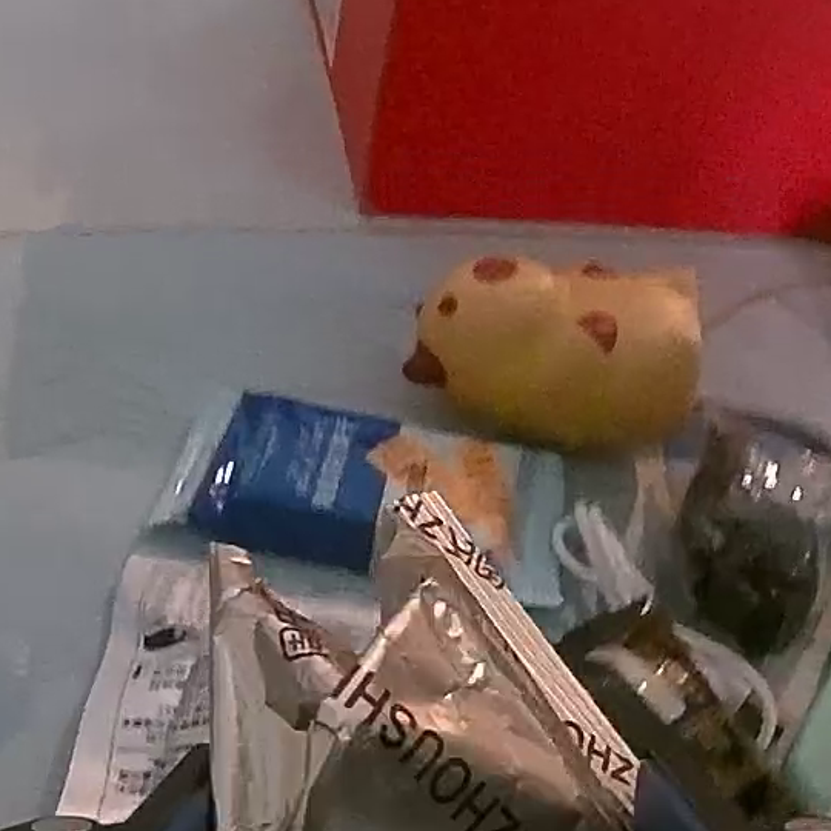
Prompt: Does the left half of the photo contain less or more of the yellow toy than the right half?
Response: less

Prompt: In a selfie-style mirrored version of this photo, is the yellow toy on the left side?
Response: yes

